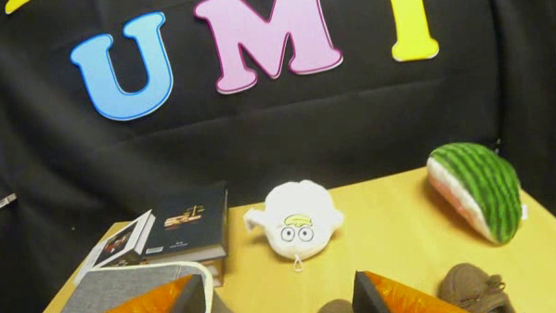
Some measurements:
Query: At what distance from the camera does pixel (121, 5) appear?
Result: roughly 0.664 metres
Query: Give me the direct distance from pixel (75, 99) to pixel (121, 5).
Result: roughly 0.348 metres
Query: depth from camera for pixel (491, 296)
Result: roughly 0.285 metres
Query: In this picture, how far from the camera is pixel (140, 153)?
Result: roughly 0.854 metres
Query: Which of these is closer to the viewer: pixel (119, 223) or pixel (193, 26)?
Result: pixel (193, 26)
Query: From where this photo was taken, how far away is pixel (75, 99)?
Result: roughly 0.761 metres
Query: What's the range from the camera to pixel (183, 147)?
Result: roughly 0.857 metres
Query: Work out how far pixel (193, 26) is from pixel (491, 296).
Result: roughly 0.899 metres
